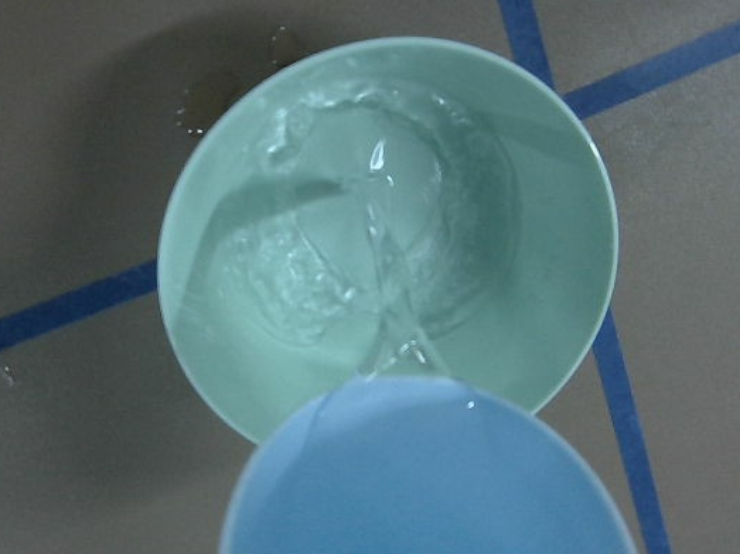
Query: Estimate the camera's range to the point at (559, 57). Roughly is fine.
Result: Approximately 199 mm
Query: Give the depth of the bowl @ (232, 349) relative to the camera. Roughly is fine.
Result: Approximately 190 mm
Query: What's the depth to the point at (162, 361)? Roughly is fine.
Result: Approximately 211 mm
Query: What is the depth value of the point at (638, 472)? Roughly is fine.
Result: Approximately 259 mm
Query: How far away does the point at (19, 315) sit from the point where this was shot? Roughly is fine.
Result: Approximately 198 mm
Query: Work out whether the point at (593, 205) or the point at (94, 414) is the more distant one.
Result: The point at (94, 414)
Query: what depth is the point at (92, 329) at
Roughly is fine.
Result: Approximately 203 mm
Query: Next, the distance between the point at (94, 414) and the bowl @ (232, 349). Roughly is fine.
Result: Approximately 61 mm
